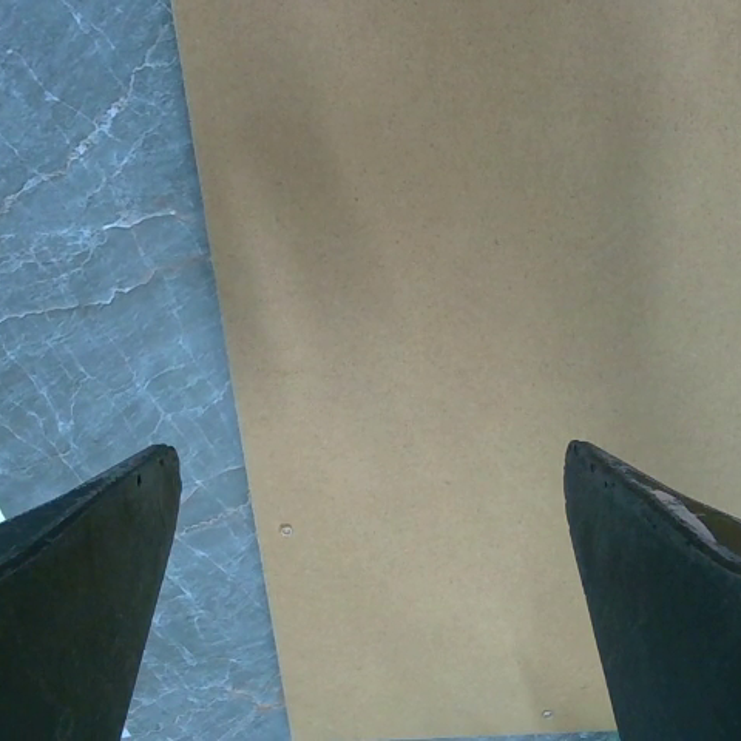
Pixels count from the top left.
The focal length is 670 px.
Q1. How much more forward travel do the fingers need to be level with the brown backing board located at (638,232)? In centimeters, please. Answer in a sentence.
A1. That'd be 9.3 cm.

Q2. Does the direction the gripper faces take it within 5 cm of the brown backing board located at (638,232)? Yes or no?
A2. No.

